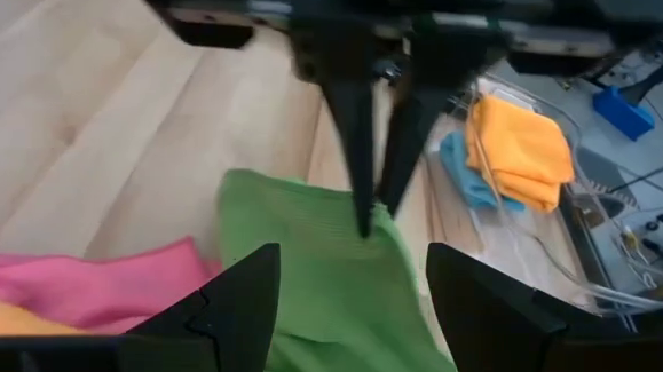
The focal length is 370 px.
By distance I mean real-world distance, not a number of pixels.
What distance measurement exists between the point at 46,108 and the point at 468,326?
32.2cm

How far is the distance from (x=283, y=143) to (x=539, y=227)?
359 mm

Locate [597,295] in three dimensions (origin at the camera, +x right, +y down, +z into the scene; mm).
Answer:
(326, 135, 455)

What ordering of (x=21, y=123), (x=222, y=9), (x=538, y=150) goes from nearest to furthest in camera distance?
(x=222, y=9) → (x=21, y=123) → (x=538, y=150)

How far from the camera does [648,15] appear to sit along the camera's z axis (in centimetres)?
11.6

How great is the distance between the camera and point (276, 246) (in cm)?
10.2

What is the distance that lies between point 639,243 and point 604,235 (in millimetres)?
2529

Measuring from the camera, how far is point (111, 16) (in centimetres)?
35.8

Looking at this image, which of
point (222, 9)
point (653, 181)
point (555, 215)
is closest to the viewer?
point (222, 9)

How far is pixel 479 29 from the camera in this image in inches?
4.71

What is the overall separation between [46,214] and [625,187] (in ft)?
11.64

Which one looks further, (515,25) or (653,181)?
(653,181)

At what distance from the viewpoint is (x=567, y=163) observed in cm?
41.0

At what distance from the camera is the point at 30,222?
22.4 centimetres

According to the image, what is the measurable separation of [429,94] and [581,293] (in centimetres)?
44.7

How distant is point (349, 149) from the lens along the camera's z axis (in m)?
0.13

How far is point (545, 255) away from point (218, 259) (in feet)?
1.31

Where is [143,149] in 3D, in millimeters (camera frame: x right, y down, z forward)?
(-148, -29, 290)

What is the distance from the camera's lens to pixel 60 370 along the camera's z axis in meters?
0.03

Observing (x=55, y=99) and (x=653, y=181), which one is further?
(x=653, y=181)

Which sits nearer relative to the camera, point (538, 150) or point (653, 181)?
point (538, 150)

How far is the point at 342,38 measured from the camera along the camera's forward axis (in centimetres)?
12.1

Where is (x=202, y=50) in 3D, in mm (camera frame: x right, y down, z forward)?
(-136, -142, 389)
